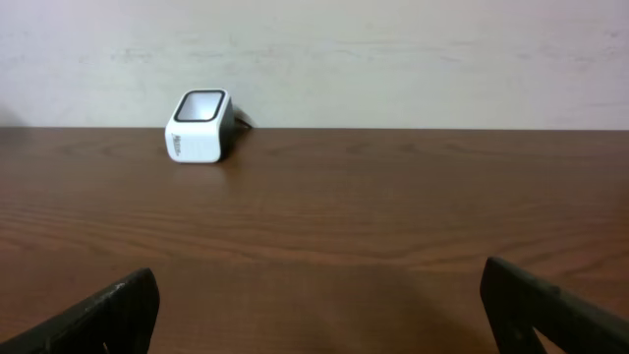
In the real scene, the pale wall @ <394, 49> and point <234, 212> are separated by 37.5 cm, point to point.
The pale wall @ <394, 49> lies at roughly 53.3 cm from the camera.
Of the two, point <191, 67> and point <207, 121>, the farther is point <191, 67>.
Between point <387, 335> and point <152, 204>, the lens is nearest to point <387, 335>.
Point <131, 21> lies at roughly 54.9 cm from the camera.
The distance separating point <152, 204> and point <387, 335> is roughly 33.1 cm.
The nearer to the camera, of point <109, 20> and point <234, 212>, is point <234, 212>.
